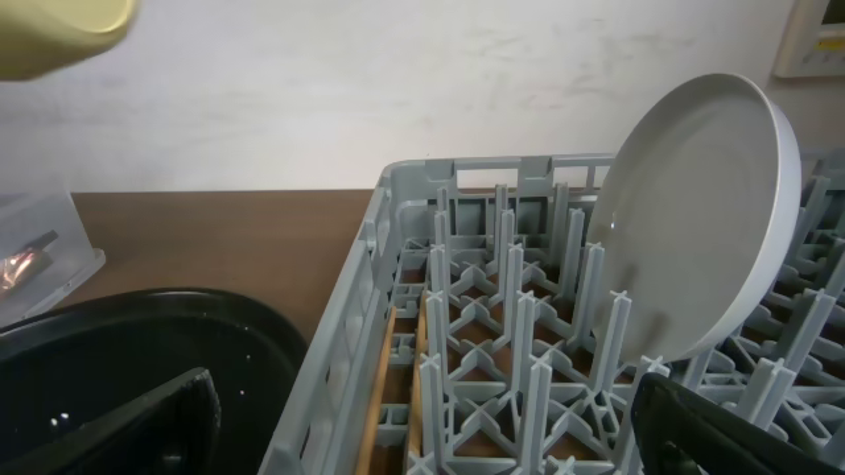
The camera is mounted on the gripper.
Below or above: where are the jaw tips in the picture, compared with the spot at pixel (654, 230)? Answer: Below.
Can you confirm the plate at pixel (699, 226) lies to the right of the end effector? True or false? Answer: True.
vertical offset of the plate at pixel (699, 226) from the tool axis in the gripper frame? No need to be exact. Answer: 3 centimetres down.
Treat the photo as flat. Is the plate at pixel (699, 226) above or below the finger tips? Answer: Above.
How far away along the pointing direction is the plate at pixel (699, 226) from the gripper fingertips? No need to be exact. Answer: Approx. 17 centimetres.
